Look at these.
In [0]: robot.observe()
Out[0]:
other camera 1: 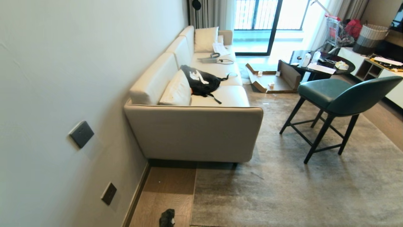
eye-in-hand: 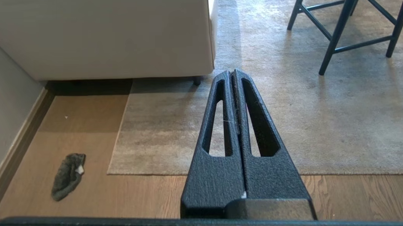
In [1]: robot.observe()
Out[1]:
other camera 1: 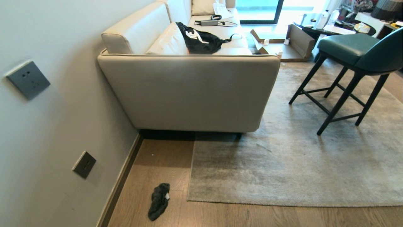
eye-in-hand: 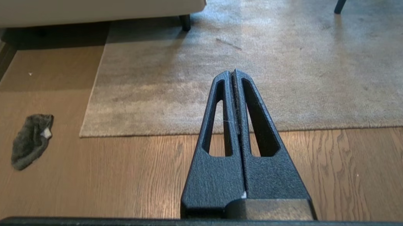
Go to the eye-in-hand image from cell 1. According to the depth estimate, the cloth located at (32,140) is 0.805 metres from the camera.
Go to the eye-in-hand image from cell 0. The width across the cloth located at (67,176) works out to 0.104 metres.
